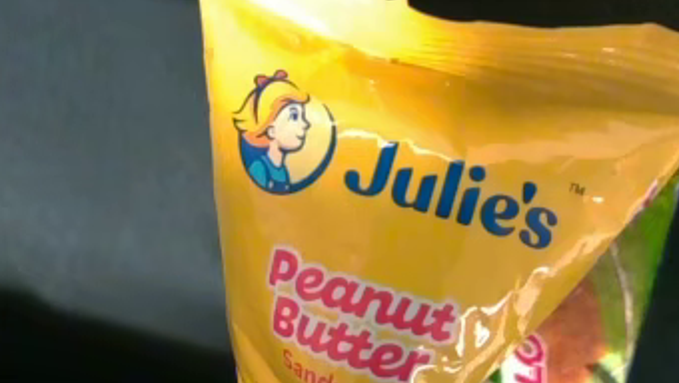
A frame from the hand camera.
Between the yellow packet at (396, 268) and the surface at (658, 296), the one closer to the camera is the yellow packet at (396, 268).
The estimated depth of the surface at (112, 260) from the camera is 15.4 centimeters.
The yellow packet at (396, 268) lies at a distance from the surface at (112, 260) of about 9.7 centimeters.
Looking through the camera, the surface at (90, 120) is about 15.0 centimeters away.
